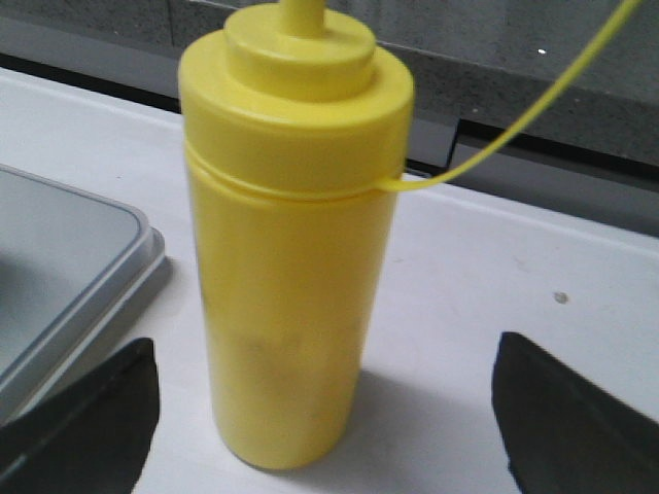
Question: Figure out whether the bottle near x=293, y=237 or the spot at x=163, y=404 is nearer the camera. Reply in plain English.
Answer: When the spot at x=163, y=404 and the bottle near x=293, y=237 are compared by distance to the camera, the closer is the bottle near x=293, y=237.

Question: 0.2 meters — is the spot at x=585, y=85 closer than that to the camera? True or false?
Answer: False.

Question: In this picture, how far from the camera is the spot at x=265, y=378? Reply in plain English.
Answer: The spot at x=265, y=378 sits 0.170 meters from the camera.

Question: Report the depth value at the spot at x=602, y=102. Reply in plain English.
Answer: The spot at x=602, y=102 appears at a camera distance of 0.318 meters.

Question: Find the distance between the spot at x=598, y=283 and the camera. Reply in plain English.
Answer: Along the camera's viewing axis, the spot at x=598, y=283 is 0.326 meters out.

